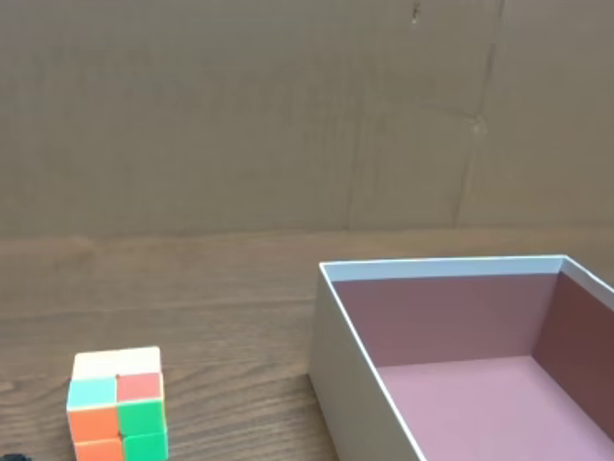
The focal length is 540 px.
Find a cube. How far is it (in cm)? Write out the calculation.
Location: (113, 408)
Endpoints: (67, 415), (163, 406)
Apparent size = sqrt((163 - 67)**2 + (415 - 406)**2) = 96 px
Physical size ~ 4.9 cm
Depth = focal length * physical size / apparent size = 540 * 4.9 / 96 = 27.6 cm
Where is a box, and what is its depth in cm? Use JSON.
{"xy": [498, 375], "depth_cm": 41.5}
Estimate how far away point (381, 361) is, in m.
0.410
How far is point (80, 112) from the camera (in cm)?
52.3
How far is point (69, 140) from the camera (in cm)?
53.4
